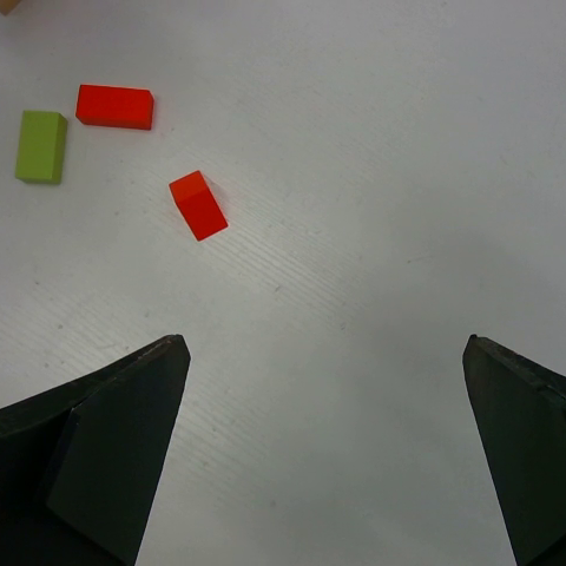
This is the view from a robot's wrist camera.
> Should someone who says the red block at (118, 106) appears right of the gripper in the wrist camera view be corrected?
Yes.
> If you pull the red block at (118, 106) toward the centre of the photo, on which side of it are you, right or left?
Right.
